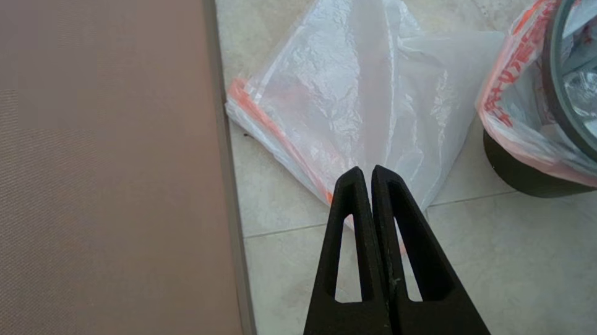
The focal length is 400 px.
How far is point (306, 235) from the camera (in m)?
0.664
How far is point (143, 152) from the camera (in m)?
0.410
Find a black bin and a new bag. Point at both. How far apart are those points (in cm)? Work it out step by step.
Black bin: pixel (520, 177), depth ≈ 60.5 cm
New bag: pixel (359, 94), depth ≈ 65.1 cm
Difference across the image ≈ 28.1 cm
Depth difference = 65.1 - 60.5 = 4.6 cm
Distance = √(difference across the image² + depth difference²) = √(28.1² + 4.6²) = 28.5 cm
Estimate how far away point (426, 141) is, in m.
0.647
